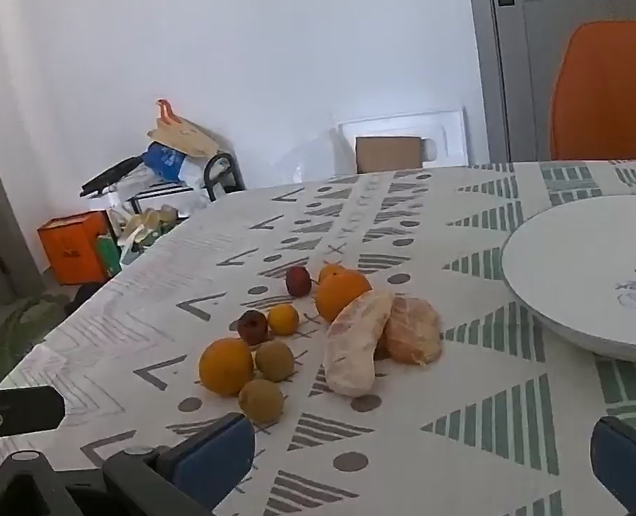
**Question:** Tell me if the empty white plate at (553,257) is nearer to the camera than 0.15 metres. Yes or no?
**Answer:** no

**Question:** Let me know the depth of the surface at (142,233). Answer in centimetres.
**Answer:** 199.8 centimetres

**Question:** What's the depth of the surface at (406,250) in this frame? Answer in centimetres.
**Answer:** 44.9 centimetres

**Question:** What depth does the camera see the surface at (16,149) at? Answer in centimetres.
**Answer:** 247.3 centimetres

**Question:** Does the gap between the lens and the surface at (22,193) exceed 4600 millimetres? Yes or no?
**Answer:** no

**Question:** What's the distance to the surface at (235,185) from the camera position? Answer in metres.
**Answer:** 2.122 metres

